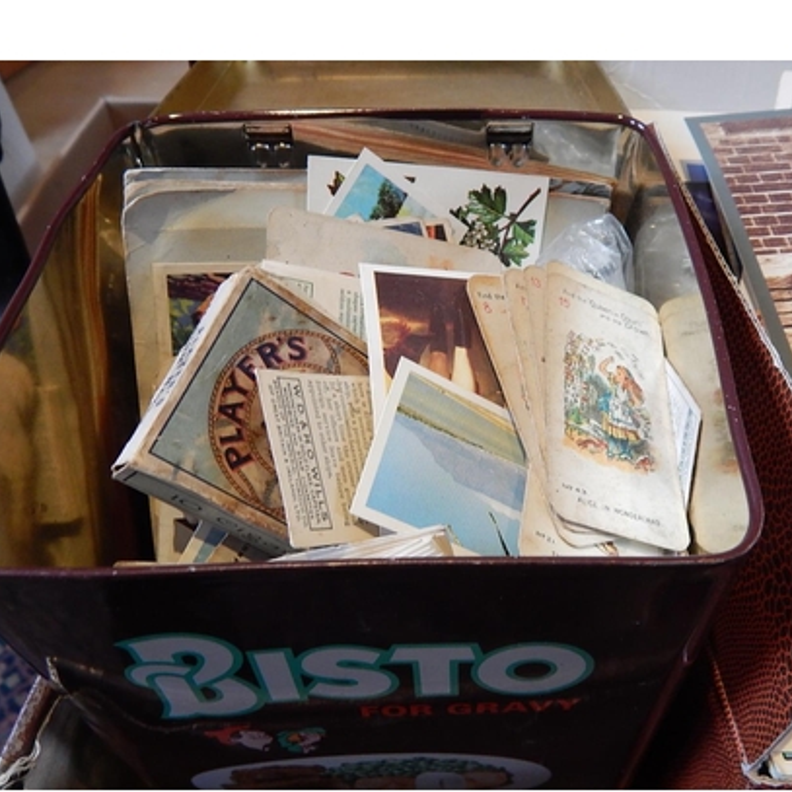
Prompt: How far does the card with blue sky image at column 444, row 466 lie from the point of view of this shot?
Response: 0.341 metres

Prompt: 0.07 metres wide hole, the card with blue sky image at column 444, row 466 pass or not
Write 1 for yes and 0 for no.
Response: 1

